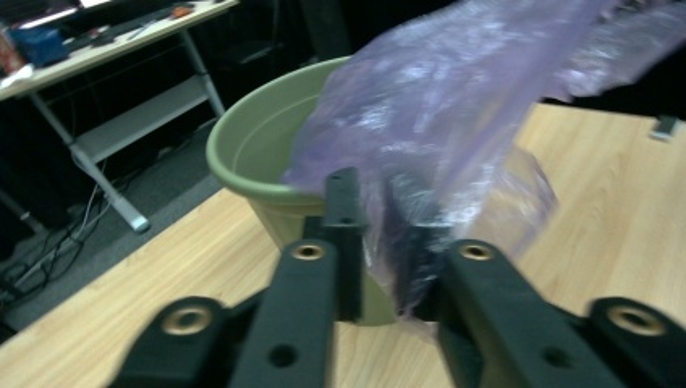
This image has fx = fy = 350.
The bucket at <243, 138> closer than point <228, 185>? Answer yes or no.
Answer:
no
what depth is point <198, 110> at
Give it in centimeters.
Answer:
225.6 centimeters
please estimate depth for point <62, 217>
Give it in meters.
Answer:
1.796 meters
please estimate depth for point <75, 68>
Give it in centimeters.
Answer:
125.0 centimeters
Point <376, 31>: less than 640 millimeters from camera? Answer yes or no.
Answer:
no
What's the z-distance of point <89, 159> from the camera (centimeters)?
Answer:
168.4 centimeters
